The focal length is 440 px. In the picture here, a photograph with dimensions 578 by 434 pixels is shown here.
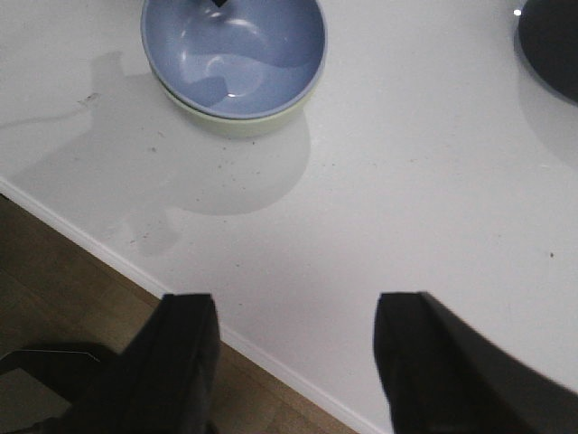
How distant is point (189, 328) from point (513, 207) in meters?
0.350

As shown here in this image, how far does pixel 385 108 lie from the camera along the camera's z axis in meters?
0.401

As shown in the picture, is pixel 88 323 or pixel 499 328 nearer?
pixel 499 328

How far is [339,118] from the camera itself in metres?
0.393

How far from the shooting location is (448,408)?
3.01 inches

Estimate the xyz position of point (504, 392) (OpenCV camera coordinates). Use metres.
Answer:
(0.035, 0.030, 0.071)

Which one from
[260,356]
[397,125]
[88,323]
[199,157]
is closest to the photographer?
[260,356]

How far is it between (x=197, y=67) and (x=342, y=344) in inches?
9.87

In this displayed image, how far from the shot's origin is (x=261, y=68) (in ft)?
1.262

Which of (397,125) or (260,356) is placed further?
(397,125)

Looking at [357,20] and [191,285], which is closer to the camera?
[191,285]

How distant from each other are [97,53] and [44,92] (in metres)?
0.057

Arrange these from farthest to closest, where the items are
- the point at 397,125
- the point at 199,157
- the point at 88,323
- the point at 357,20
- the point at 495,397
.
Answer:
the point at 88,323 > the point at 357,20 > the point at 397,125 > the point at 199,157 > the point at 495,397

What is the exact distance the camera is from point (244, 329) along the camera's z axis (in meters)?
0.317

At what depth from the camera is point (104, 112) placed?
376mm

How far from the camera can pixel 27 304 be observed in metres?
1.005

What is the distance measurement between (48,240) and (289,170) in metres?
0.900

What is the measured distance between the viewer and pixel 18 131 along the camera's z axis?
0.363 metres

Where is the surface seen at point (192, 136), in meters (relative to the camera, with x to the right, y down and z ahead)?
(-0.078, -0.058, 0.374)

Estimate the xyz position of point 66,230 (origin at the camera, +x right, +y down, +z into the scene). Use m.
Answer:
(-0.165, 0.018, 0.337)

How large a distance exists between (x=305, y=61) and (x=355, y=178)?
10.3 cm

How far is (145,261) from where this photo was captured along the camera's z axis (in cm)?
33.0

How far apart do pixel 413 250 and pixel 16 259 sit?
1003 millimetres
